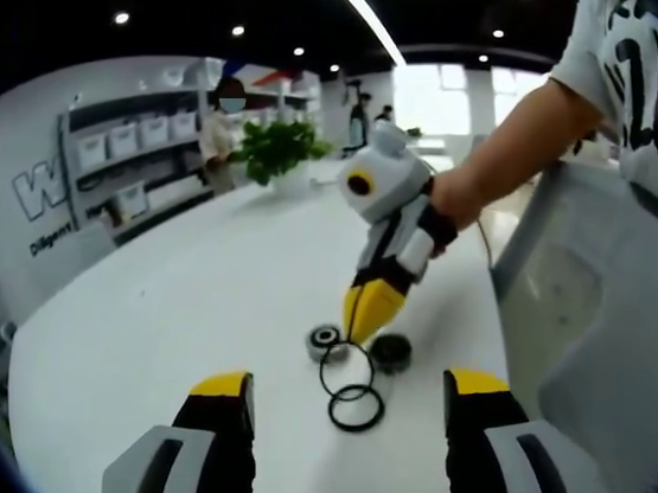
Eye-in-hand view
In this image, the depth of pixel (x=485, y=294) is roughly 0.275 meters.
The segment joining pixel (x=173, y=322) and pixel (x=312, y=439) has a length of 0.269 meters.
Judging by eye, pixel (x=494, y=366) is 0.178 meters from the camera.
The range from the camera to pixel (x=411, y=97) is 4.315 meters.
